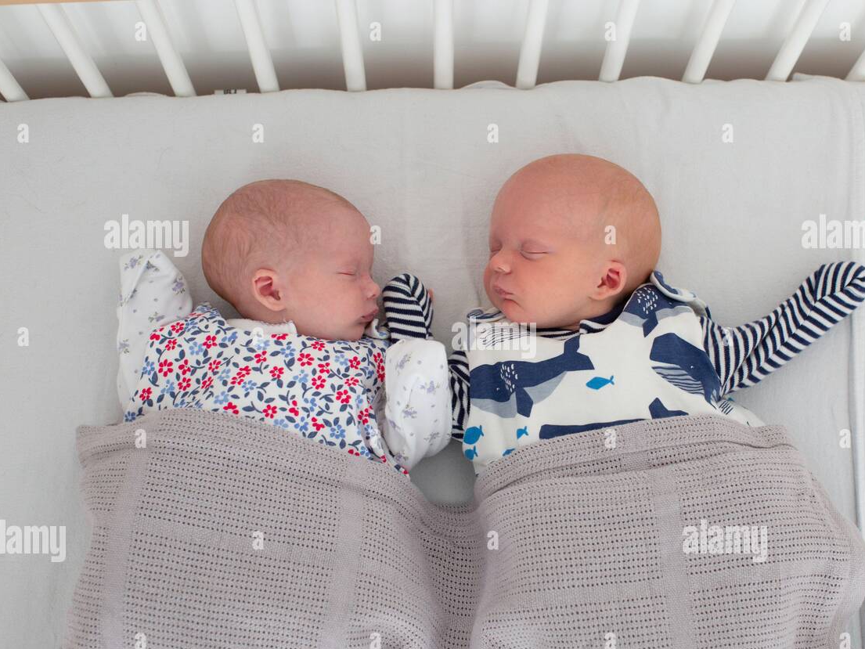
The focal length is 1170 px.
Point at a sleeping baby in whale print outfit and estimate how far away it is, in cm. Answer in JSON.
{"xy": [607, 319], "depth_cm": 81.4}
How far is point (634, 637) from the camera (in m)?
0.691
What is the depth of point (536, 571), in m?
0.705
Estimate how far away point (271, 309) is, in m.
0.793
